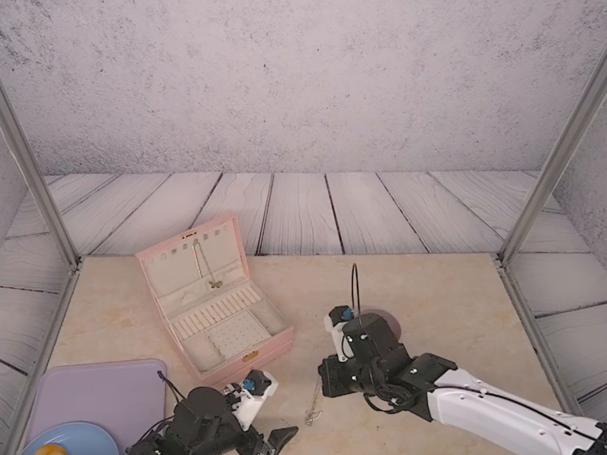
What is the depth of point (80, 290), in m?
1.180
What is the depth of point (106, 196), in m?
1.126
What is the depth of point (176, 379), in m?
0.999
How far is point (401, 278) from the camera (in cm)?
118.8
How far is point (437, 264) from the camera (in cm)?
122.6
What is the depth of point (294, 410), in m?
0.947
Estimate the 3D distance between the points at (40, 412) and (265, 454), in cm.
51.2
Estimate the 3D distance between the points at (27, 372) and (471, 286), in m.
1.102
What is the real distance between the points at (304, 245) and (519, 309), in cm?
56.5
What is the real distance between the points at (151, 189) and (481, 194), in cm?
80.8
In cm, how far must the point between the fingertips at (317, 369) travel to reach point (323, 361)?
10.8
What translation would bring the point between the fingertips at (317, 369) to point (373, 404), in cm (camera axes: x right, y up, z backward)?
7.7, -3.6, 12.0
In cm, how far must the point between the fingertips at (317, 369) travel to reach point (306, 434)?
15.0
